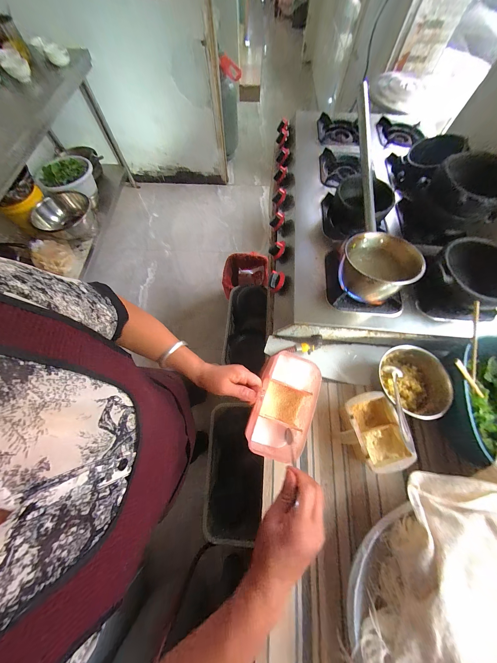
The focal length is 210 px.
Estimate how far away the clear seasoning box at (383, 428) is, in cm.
46.6
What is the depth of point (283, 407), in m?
0.360
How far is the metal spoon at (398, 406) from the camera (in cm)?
45.6
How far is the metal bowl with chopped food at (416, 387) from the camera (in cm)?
50.0
